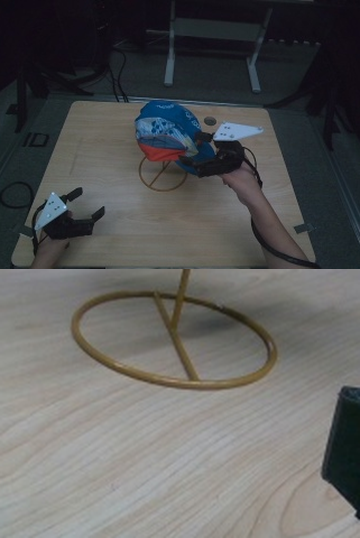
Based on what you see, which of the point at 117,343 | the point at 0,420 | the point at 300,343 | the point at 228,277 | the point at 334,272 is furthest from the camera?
the point at 334,272

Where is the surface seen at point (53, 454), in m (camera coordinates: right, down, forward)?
(-0.063, 0.025, 0.196)

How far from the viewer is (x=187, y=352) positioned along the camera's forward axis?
0.309 m

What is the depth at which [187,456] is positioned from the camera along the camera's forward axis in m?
0.218

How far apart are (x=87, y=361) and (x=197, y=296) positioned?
0.178 meters

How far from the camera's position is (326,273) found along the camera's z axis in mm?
555

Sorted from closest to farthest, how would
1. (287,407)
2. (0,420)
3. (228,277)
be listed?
(0,420), (287,407), (228,277)

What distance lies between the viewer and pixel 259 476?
0.710ft

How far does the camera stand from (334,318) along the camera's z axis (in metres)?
0.422

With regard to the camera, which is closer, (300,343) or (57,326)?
(57,326)

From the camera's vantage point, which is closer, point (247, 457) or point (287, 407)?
point (247, 457)

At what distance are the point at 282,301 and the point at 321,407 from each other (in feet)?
0.618

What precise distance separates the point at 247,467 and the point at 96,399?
0.092 meters

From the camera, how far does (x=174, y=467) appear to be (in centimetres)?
20.9

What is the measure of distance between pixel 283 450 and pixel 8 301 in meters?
0.247

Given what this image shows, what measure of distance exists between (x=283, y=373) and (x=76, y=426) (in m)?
0.163

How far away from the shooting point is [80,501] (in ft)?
0.582

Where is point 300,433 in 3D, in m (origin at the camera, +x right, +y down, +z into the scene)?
(0.068, 0.017, 0.255)

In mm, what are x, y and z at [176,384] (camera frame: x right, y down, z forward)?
(-4, -12, 267)

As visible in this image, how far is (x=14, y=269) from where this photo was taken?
1.279 feet

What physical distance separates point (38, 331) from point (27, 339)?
1.6 centimetres

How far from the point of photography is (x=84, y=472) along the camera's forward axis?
0.191 metres

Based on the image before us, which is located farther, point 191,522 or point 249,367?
point 249,367
